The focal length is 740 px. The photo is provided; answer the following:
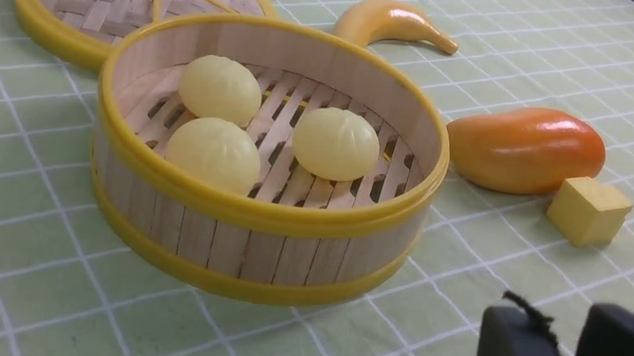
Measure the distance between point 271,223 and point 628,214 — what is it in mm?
343

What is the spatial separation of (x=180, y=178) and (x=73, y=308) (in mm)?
86

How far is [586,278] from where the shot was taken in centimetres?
51.1

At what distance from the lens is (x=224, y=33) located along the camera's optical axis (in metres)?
0.539

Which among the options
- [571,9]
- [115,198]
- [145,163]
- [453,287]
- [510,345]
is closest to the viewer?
[510,345]

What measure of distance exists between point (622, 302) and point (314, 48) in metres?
0.274

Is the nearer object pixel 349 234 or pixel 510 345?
pixel 510 345

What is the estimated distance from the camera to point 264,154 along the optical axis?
0.478 meters

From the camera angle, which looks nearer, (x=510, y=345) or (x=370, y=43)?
(x=510, y=345)

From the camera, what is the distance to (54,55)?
0.555 meters

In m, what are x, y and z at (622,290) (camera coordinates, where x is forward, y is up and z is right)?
(0.512, -0.075, 0.204)

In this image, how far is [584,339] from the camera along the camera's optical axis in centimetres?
11.1

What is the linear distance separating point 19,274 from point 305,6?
0.468 meters

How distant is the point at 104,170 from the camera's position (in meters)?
0.419

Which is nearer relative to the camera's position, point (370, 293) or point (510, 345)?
point (510, 345)

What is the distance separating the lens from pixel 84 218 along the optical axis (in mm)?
424

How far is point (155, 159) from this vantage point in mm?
380

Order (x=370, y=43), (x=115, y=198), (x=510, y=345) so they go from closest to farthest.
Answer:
(x=510, y=345)
(x=115, y=198)
(x=370, y=43)

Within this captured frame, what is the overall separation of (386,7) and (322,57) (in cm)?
17.6

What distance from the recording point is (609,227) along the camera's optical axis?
53.9 centimetres

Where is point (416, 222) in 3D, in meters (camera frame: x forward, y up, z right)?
(0.441, -0.026, 0.058)

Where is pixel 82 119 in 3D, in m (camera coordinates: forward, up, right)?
(0.501, 0.040, -0.162)

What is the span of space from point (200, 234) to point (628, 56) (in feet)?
2.206
